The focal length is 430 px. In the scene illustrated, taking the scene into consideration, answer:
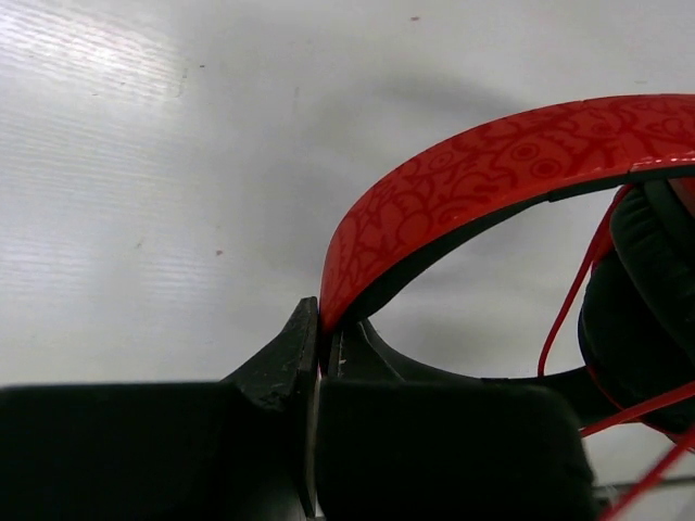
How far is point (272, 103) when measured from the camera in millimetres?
255

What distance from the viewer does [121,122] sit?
236mm

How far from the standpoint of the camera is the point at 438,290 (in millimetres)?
351

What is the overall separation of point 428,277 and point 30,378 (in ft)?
0.953

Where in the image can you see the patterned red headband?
[489, 163]

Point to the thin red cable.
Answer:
[573,293]

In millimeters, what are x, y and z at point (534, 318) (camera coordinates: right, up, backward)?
(175, -51, -398)

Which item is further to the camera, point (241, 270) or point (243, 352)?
point (243, 352)

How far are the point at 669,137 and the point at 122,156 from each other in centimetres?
25.3

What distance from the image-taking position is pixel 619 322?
164 millimetres

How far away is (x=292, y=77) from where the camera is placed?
0.827 ft

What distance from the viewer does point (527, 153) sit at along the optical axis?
9.4 centimetres

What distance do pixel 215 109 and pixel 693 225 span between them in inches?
9.08

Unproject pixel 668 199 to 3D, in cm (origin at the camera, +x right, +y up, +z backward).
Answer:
(9.6, 2.0, -12.6)

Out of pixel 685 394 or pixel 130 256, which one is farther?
pixel 130 256

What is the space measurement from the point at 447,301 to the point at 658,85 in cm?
23.5

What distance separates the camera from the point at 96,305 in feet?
0.901

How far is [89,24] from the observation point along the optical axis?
0.702ft

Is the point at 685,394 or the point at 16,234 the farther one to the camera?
the point at 16,234
